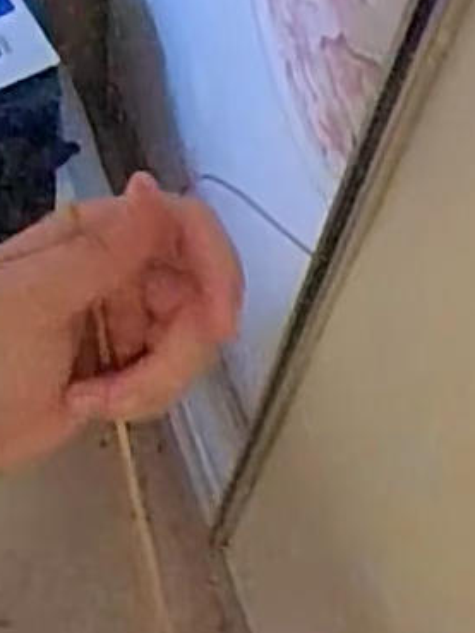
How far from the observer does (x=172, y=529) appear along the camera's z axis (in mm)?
1327

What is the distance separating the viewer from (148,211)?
1.153 ft

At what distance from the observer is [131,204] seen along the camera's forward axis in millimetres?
354

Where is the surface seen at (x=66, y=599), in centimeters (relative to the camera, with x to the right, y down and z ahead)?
(-19.8, 32.2, 135.0)

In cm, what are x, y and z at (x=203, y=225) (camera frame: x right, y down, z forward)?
(-1.1, -2.8, 35.1)

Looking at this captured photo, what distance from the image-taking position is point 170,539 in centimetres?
134.0

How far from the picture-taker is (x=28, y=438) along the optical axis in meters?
0.364

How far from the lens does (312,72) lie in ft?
2.258

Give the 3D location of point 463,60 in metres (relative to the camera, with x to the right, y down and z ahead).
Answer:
(0.073, -0.083, 0.370)

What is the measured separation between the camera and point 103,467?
4.358 ft

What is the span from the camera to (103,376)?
1.161 ft

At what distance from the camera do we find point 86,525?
1342mm
